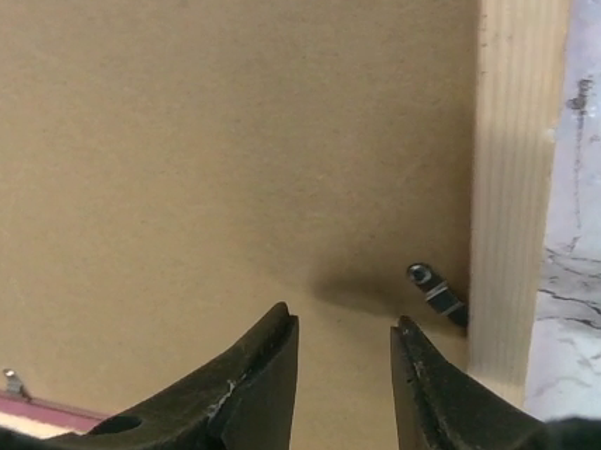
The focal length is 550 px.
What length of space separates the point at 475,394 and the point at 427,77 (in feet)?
0.231

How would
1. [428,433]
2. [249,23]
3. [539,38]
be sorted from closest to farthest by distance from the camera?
[428,433] < [539,38] < [249,23]

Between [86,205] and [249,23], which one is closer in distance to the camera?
[249,23]

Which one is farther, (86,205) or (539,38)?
(86,205)

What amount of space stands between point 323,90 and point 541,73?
51 mm

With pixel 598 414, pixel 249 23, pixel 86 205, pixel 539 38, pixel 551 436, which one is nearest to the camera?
pixel 551 436

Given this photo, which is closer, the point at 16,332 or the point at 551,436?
the point at 551,436

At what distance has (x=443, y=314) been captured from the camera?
152mm

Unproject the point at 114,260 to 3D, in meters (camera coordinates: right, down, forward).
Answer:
(-0.063, 0.012, 0.196)

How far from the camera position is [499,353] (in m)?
0.142

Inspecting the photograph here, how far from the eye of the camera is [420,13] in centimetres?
11.6

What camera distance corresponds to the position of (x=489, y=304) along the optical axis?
0.442 ft

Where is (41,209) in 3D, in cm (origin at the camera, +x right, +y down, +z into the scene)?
(-8.7, -0.5, 19.7)

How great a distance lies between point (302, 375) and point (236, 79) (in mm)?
101

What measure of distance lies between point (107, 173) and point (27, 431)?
0.524ft

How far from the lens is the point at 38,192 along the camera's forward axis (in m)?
0.193

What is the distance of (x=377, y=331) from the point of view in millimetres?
167

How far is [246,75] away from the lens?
14.0cm

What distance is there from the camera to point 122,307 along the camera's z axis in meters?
0.208

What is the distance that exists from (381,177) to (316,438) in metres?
0.114

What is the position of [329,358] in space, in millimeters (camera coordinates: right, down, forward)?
(10, 44, 180)

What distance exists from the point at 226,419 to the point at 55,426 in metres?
0.219

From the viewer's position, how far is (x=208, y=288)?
0.185 meters
